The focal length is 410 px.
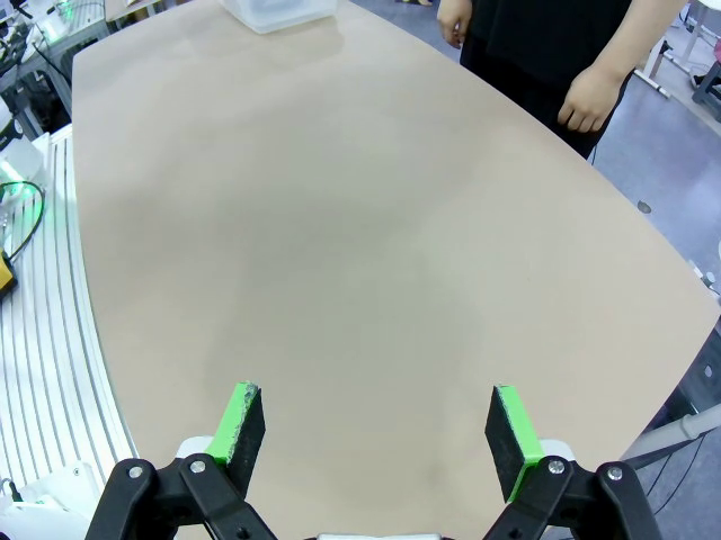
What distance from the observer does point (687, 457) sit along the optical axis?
3.311 feet

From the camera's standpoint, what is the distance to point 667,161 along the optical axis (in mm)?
1776

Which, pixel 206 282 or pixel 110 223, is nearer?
pixel 206 282

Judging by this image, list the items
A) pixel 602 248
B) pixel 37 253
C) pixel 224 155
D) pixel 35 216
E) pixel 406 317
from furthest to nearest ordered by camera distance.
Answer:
1. pixel 35 216
2. pixel 37 253
3. pixel 224 155
4. pixel 602 248
5. pixel 406 317

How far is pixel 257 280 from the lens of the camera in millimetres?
378

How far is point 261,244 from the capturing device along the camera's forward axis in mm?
400

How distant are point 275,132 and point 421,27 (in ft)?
8.860

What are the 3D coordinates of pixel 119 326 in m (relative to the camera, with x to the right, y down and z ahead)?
(-0.240, 0.048, 0.353)

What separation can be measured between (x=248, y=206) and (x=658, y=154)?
93.09 inches

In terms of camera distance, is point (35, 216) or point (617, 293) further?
point (35, 216)

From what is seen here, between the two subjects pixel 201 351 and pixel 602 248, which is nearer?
pixel 201 351

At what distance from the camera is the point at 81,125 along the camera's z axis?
0.537 m

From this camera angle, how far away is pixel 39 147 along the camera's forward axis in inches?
28.71

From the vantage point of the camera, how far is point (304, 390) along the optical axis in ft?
1.064

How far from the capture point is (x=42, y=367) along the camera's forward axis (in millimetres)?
472

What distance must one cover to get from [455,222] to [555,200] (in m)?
0.132

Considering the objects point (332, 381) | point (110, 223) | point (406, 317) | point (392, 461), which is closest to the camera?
point (392, 461)

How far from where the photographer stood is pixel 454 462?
0.957 feet

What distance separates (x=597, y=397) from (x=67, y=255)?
2.571ft

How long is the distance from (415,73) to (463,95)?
86 millimetres

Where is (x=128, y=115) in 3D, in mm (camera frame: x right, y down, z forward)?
(-370, -261, 536)

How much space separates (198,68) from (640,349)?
0.751 metres

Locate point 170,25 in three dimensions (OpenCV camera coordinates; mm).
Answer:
(-432, -574, 720)
